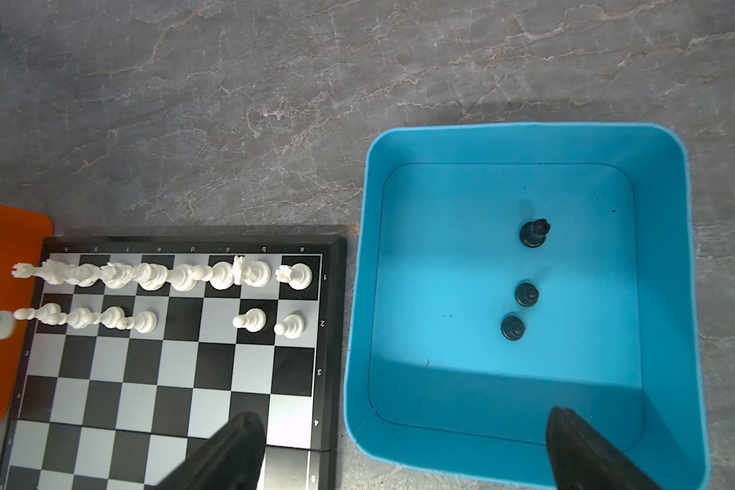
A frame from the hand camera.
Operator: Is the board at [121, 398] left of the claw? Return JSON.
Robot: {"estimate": true}
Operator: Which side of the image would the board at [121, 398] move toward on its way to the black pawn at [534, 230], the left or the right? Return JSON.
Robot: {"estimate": "right"}
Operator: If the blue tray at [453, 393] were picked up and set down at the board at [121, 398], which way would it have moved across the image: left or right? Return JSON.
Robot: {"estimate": "left"}
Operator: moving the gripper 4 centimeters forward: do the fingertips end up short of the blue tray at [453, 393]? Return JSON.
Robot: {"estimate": true}
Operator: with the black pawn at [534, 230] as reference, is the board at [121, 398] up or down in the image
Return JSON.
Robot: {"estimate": "down"}
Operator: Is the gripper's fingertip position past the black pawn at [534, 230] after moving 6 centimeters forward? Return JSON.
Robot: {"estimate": false}
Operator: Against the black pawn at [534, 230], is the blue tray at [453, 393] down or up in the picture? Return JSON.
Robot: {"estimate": "down"}
